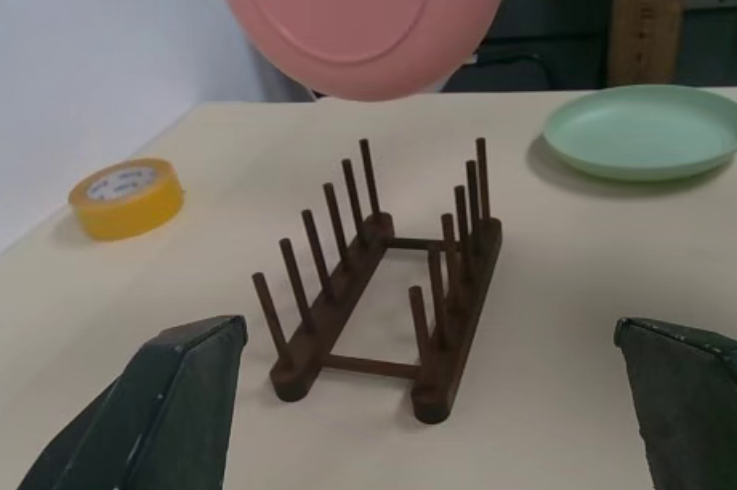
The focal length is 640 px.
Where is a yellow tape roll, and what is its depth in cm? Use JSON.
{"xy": [135, 196], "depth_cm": 60.6}
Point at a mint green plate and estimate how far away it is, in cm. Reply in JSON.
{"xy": [633, 132], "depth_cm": 61.9}
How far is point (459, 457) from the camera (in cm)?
35.4
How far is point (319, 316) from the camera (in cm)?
44.5
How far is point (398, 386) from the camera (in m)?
0.405
